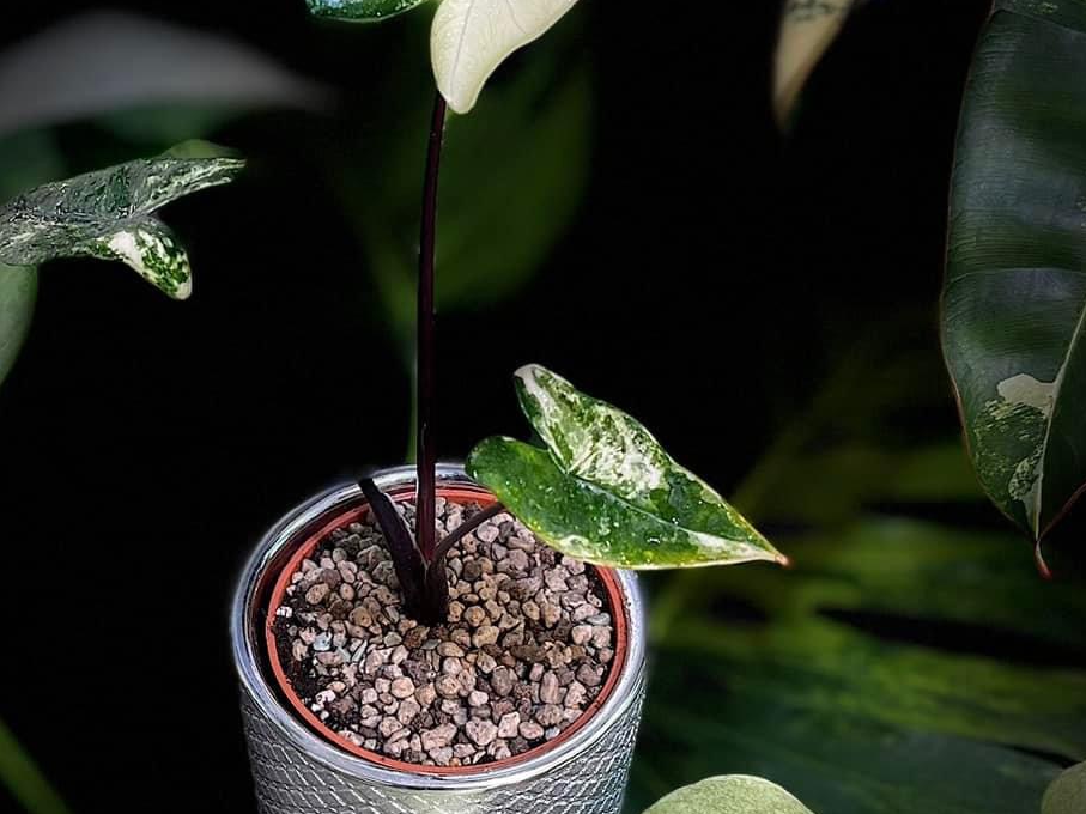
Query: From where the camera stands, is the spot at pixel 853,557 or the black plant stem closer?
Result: the black plant stem
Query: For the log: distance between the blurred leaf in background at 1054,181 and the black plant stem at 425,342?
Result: 130 millimeters
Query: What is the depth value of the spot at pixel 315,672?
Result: 596 millimeters
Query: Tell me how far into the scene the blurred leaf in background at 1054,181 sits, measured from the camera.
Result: 548 millimeters
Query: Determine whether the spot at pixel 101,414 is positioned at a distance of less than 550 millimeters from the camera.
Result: no
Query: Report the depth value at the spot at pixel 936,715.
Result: 659 millimeters
